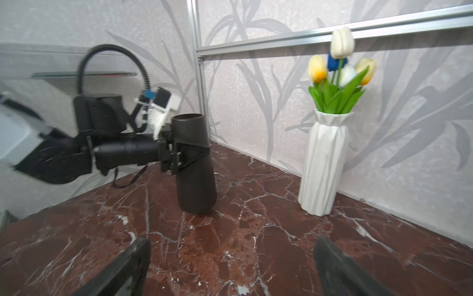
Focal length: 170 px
What lateral correction lines the TCP up with the seemingly tilted dark vase at (x=197, y=189)? Roughly is fine. 7 centimetres to the left
Give me the depth of the seemingly tilted dark vase at (x=197, y=189). Roughly is fine. 39 centimetres
